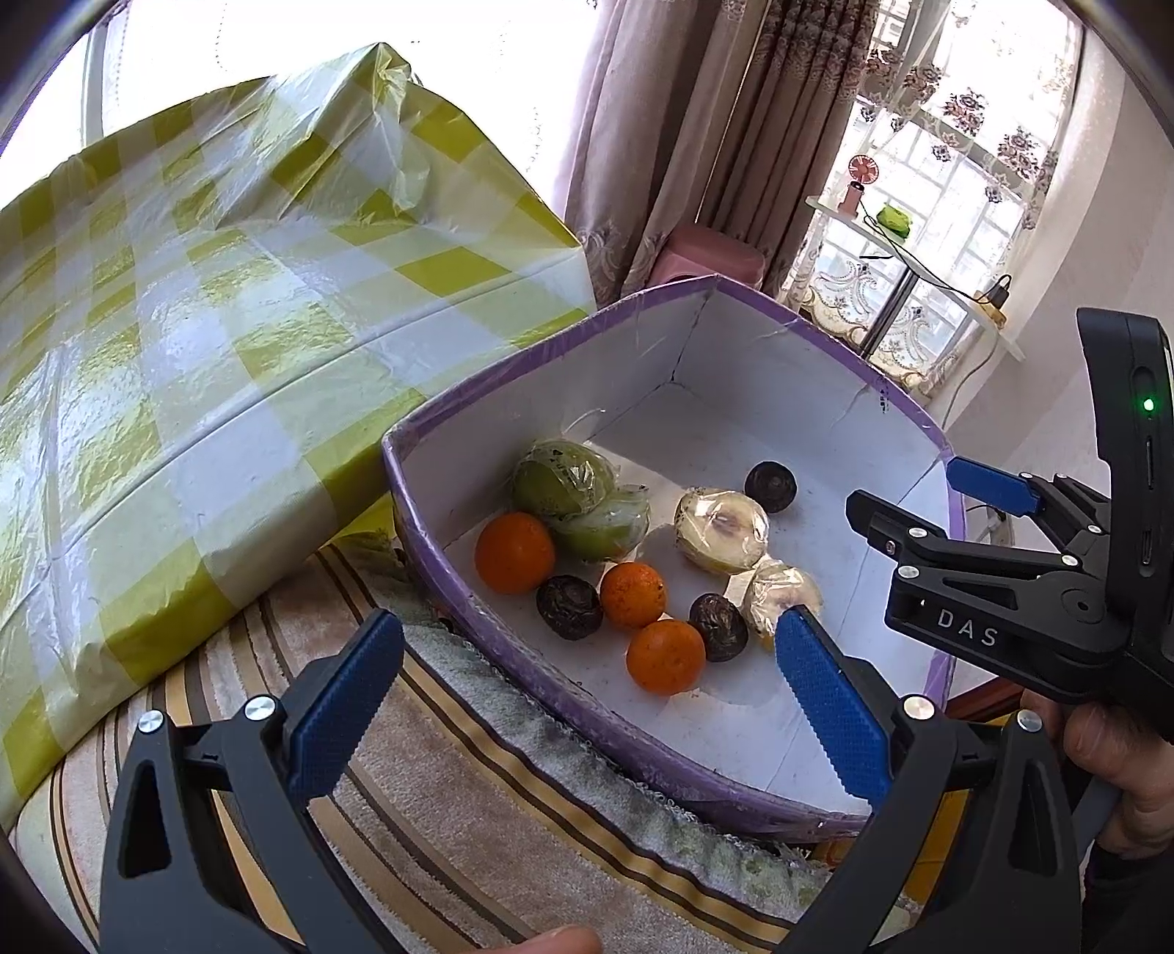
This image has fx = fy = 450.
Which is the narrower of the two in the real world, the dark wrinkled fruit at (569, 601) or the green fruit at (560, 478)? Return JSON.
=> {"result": "dark wrinkled fruit"}
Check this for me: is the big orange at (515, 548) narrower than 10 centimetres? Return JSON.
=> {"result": true}
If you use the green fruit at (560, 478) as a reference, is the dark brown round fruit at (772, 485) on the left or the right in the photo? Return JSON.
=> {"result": "right"}
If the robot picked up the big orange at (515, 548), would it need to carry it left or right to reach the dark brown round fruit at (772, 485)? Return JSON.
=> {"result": "right"}
